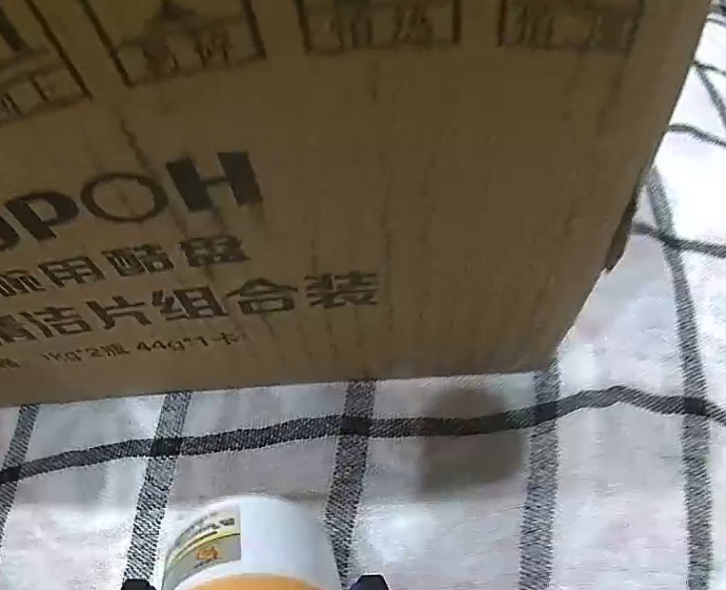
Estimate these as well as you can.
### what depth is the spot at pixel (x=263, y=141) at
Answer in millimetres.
75 mm.

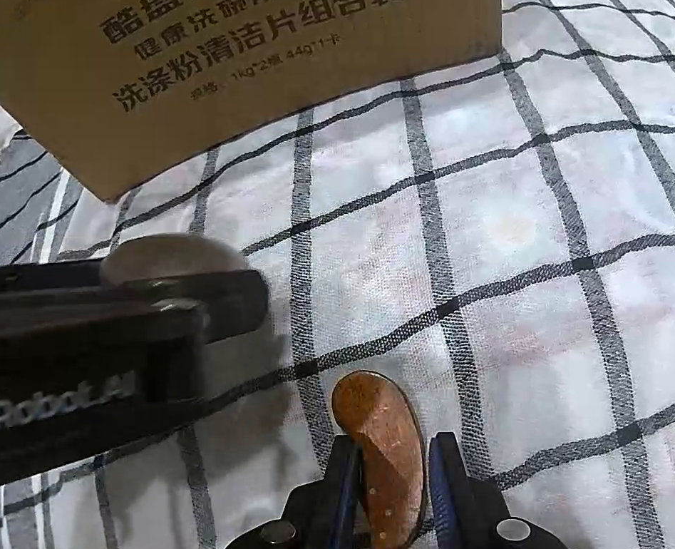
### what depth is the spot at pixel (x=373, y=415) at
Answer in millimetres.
120 mm.

